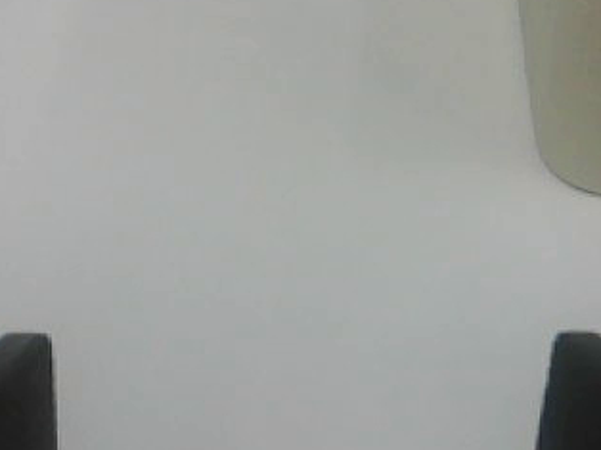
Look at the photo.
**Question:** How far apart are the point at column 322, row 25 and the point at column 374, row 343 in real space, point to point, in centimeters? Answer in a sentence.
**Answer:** The actual distance between the point at column 322, row 25 and the point at column 374, row 343 is close to 19.8 centimeters.

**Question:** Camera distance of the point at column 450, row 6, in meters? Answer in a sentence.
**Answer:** Relative to the camera, the point at column 450, row 6 sits at a depth of 0.530 meters.

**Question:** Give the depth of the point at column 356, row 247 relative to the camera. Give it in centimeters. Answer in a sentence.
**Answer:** In camera coordinates, the point at column 356, row 247 has a depth of 43.1 centimeters.

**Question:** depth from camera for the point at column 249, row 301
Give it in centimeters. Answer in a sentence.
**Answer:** The point at column 249, row 301 lies at roughly 41.4 centimeters from the camera.

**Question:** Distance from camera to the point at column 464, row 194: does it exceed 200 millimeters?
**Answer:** Yep.

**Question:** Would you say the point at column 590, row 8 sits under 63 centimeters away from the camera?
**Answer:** Yep.

